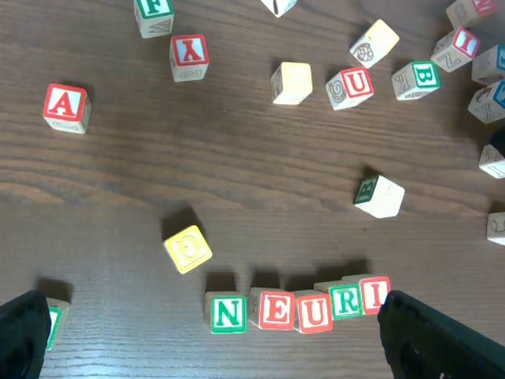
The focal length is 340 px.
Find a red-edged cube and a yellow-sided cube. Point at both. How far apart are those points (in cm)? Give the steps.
Red-edged cube: pixel (67, 106), depth ~ 27.7 cm
Yellow-sided cube: pixel (186, 246), depth ~ 27.9 cm
Gap in the image plane ~ 15.0 cm
Depth gap = 27.9 - 27.7 = 0.2 cm
Distance = sqrt(gap in the image plane**2 + depth gap**2) = sqrt(15.0**2 + 0.2**2) = 15.0 cm
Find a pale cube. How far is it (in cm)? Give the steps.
Pixel: (381, 194)
Opposite edges: (360, 187), (399, 207)
Apparent span = sqrt((399 - 360)**2 + (207 - 187)**2) = 44 px
Actual span ~ 4.0 cm
Depth = focal length * actual span / apparent span = 340 * 4.0 / 44 = 30.9 cm
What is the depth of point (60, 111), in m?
0.276
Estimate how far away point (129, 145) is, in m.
0.313
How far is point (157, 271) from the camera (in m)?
0.300
